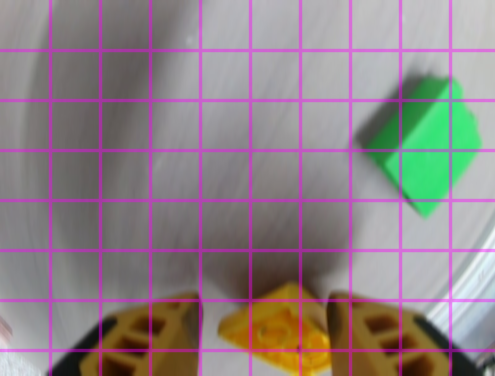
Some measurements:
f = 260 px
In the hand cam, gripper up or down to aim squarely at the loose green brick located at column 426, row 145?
up
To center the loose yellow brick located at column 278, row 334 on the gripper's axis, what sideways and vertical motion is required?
0.005 m right and 0.010 m down
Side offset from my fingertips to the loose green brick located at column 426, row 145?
0.048 m right
